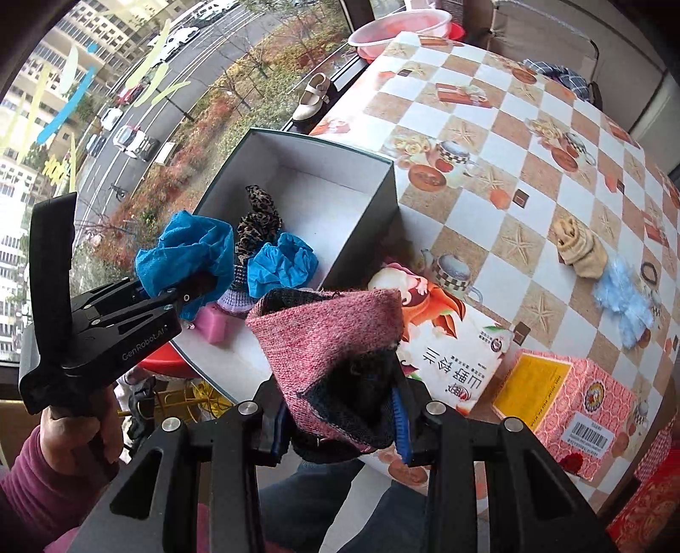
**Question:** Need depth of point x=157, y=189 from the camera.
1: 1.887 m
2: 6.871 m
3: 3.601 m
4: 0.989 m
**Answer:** 1: 1.887 m

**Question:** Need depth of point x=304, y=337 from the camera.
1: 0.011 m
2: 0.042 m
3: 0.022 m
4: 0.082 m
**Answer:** 4: 0.082 m

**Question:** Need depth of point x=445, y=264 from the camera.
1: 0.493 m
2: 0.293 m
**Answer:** 2: 0.293 m

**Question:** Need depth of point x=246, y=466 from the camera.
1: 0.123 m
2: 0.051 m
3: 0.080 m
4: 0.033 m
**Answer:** 2: 0.051 m

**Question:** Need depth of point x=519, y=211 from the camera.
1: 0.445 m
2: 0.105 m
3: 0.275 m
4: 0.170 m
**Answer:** 3: 0.275 m

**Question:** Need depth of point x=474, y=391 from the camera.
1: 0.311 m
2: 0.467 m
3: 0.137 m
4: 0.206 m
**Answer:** 4: 0.206 m

